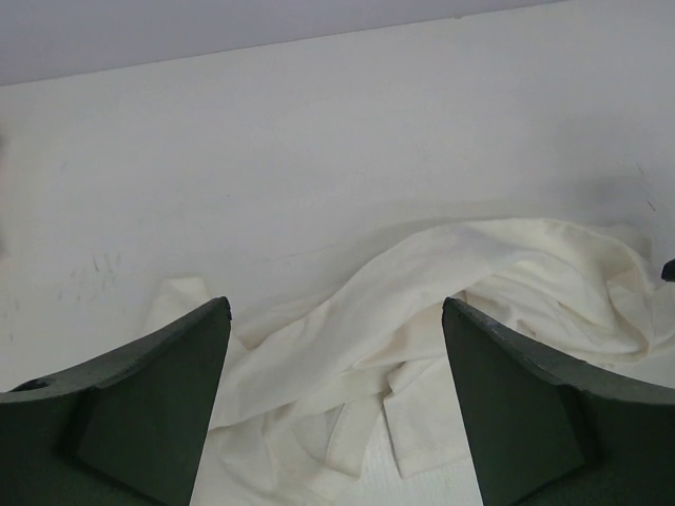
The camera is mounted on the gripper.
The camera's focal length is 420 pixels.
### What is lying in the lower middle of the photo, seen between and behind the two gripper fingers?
It is a crumpled piece of cream-coloured cloth.

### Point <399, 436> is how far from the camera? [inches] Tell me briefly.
Around 13.0 in.

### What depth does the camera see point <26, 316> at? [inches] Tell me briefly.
Estimated at 13.9 in.

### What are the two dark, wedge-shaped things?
The gripper's fingers

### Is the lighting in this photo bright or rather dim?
Rather dim

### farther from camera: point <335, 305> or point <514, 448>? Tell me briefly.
Point <335, 305> is more distant.

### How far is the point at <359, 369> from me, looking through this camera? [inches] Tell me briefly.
Close to 12.5 in.

